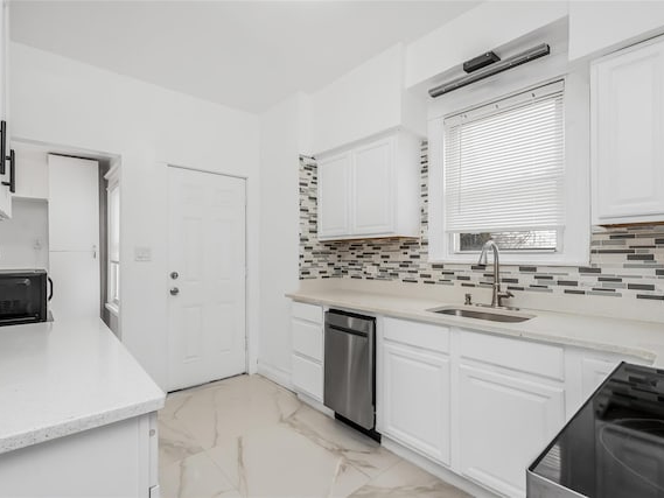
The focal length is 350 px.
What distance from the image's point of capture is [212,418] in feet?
8.59

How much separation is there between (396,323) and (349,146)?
1581 millimetres

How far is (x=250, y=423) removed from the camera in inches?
100.0

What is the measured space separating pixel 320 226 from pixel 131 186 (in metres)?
1.66

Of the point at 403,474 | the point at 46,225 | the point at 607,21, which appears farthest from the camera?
the point at 46,225

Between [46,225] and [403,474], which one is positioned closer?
[403,474]

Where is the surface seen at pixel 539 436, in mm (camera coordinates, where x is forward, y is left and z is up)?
(1555, -907, -822)

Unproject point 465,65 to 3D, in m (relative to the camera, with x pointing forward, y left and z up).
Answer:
(2.21, -0.83, 1.15)

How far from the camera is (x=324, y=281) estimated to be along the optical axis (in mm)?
3439

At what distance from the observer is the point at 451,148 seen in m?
2.65

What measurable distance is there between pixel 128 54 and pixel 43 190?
97.9 inches

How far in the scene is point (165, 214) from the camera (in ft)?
10.1

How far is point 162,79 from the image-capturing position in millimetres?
2946

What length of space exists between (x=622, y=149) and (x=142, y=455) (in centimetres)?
216

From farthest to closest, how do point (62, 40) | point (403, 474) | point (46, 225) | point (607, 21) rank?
point (46, 225) > point (62, 40) > point (403, 474) > point (607, 21)

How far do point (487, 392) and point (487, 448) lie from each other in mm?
270

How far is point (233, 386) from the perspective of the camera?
3249 mm

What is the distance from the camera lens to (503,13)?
205cm

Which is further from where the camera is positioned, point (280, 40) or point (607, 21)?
point (280, 40)

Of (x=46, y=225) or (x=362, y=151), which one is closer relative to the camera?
(x=362, y=151)

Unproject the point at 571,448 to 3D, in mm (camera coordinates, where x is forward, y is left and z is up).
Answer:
(625, -419, -350)

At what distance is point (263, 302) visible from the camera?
360 cm

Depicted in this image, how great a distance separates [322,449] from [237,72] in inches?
114
